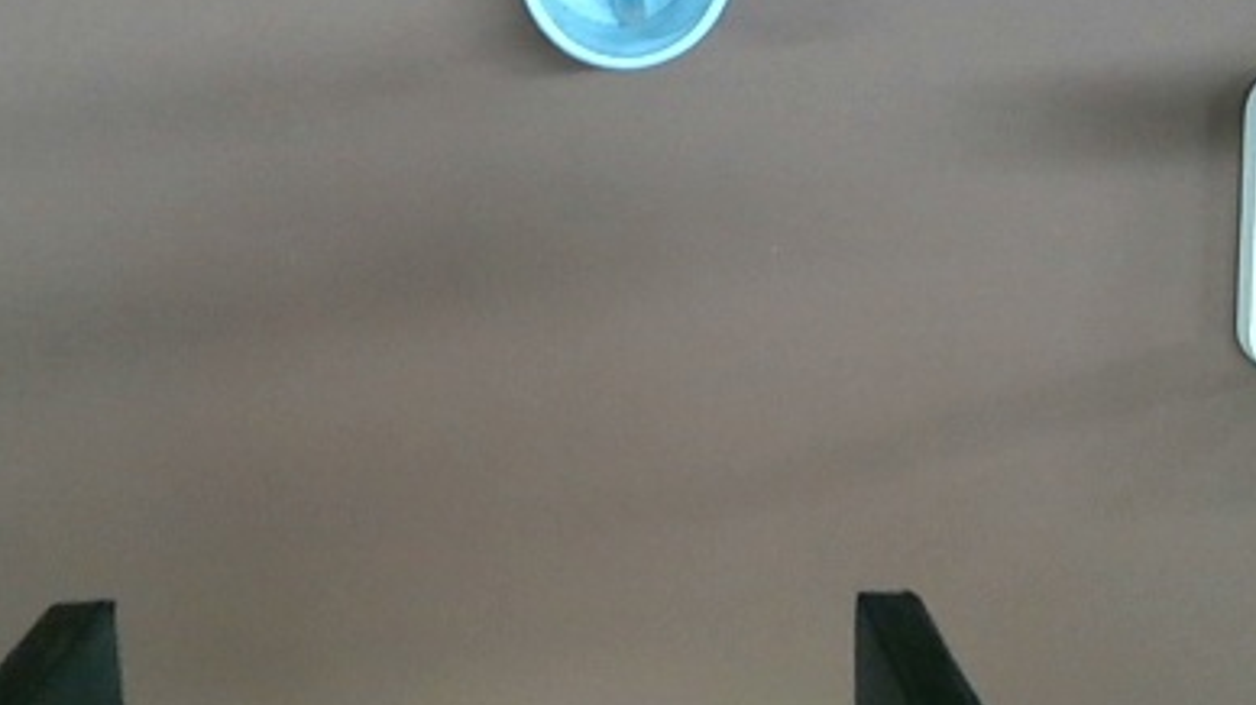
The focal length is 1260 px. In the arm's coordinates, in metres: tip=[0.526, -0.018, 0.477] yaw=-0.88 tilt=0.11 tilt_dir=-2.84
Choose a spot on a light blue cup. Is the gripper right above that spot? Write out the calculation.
Light blue cup: at (603, 46)
Spot straight below the gripper: (581, 75)
Gap right in the image ~ 0.013 m
Gap up in the image ~ 0.025 m
Image right, in the arm's axes = (cos(yaw), sin(yaw)) = (cos(-0.88), sin(-0.88)) = (0.637, -0.771)
Image up, in the arm's axes = (-sin(yaw), cos(yaw)) = (0.771, 0.637)
Move = gap right * image right + gap up * image up = 0.013 * (0.637, -0.771) + 0.025 * (0.771, 0.637) = (0.028, 0.006) m
New position = tip + move = (0.526, -0.018) + (0.028, 0.006) = (0.554, -0.012) m
Distance to move = sqrt(0.028**2 + 0.006**2) = 0.029 m
Lined up (within 0.02 m)? 0.029 >= 0.02, so no
